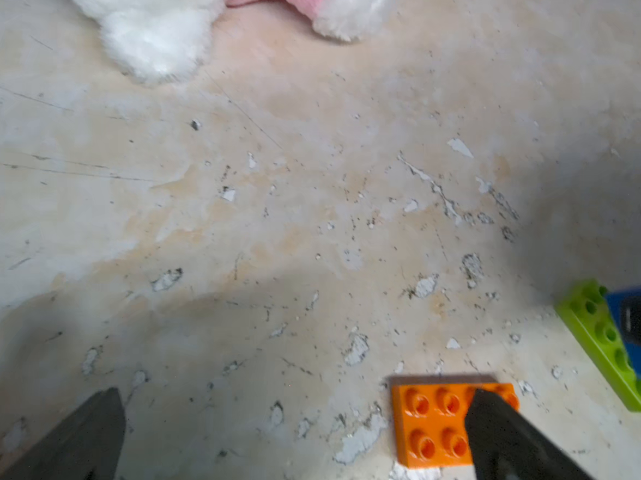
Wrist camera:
Operator: Quick one: is the green brick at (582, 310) leftward of the tool tip?
Robot: no
